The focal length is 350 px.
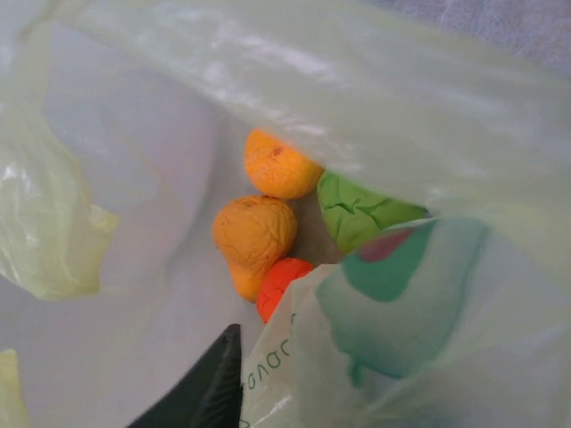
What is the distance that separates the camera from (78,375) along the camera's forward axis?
38.4 cm

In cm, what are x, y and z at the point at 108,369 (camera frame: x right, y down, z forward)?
(-19.0, 16.3, 36.4)

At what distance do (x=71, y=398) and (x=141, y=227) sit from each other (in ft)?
0.66

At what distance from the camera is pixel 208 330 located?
1.033 feet

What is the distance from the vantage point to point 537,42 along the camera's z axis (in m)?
0.24

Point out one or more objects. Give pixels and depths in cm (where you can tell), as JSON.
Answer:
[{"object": "red-orange fruit", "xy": [281, 283]}, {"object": "yellow-orange pear", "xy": [254, 234], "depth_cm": 24.7}]

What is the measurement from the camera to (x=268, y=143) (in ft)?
0.86

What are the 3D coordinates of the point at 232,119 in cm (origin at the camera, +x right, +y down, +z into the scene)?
(-6.0, -10.1, 37.4)

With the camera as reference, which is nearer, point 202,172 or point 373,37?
point 373,37

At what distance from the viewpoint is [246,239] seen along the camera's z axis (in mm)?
248

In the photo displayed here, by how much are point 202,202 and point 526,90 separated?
285mm

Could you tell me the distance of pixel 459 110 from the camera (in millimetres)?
258

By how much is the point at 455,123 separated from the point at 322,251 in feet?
0.46

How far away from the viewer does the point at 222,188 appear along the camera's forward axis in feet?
1.16

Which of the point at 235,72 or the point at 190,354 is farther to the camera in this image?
the point at 235,72

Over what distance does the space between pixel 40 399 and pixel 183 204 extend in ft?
0.96

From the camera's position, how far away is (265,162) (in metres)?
0.26

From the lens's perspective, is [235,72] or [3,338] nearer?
[235,72]
